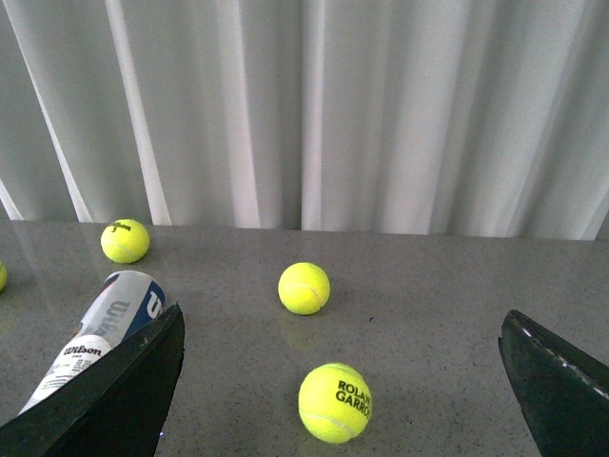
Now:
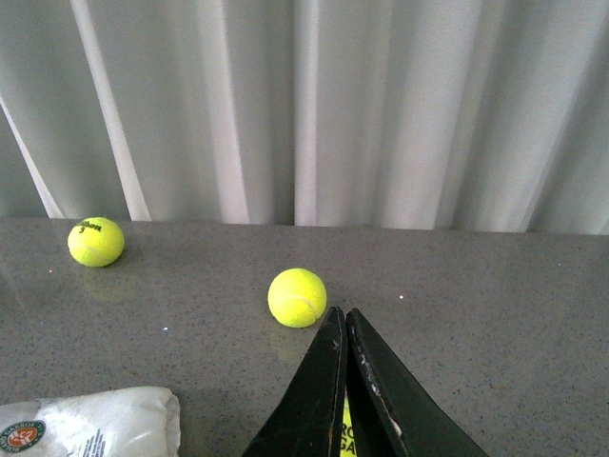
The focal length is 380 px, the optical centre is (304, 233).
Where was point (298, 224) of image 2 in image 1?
[304, 228]
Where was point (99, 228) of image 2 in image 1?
[129, 228]
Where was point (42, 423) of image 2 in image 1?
hidden
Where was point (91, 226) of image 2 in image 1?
[122, 226]
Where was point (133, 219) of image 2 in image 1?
[155, 224]
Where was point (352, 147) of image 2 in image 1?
[354, 158]
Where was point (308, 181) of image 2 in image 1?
[314, 189]
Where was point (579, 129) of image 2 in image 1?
[558, 143]
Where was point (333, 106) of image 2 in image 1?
[337, 122]
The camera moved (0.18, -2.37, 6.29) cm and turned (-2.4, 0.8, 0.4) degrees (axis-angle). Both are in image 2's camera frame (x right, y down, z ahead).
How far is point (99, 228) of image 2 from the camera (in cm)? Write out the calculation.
Same point in image 1: (129, 228)
Lens distortion: small
With the camera's turn undone = (129, 228) rotated by (2.4, -0.8, -0.4) degrees = (122, 213)
Shift in x = 122 - 99 = 23 px
Pixels from centre = 122 - 304 = -182 px
Depth = (focal length * move right - pixels from centre * move ahead) / shift = (380 * 0.18 - (-182) * 6.29) / 23 = (68.4 - (-1144.78)) / 23 = 1213.18 / 23 = 52.7 cm
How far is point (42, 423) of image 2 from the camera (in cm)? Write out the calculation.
Same point in image 1: hidden, so can't triangulate
Depth by eye ≈ 30.3 cm
